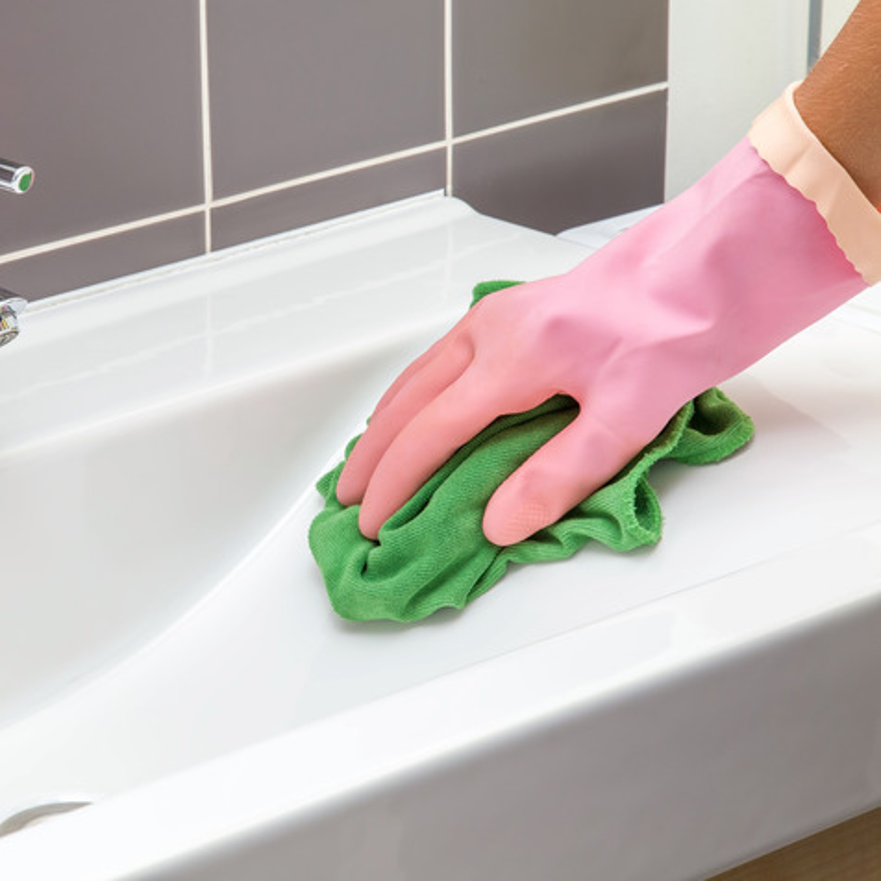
The direct distance between the green microfiber towel at (461, 493) and the pink rubber glove at (626, 330) works out to 0.3 feet.
Along the camera's viewing axis, the pink rubber glove at (626, 330) is 3.5 feet out.
Comparing how far the green microfiber towel at (461, 493) and pixel (663, 37) are from the camera, the nearer is the green microfiber towel at (461, 493).
From where the picture was taken, pixel (187, 422) is about 3.9 feet away.
From the viewpoint of this photo, pixel (180, 56) is 4.2 feet away.
The camera is separated from pixel (32, 126) by 4.1 feet.
A straight line from pixel (663, 37) to pixel (32, 126) would be 1.3 feet long.
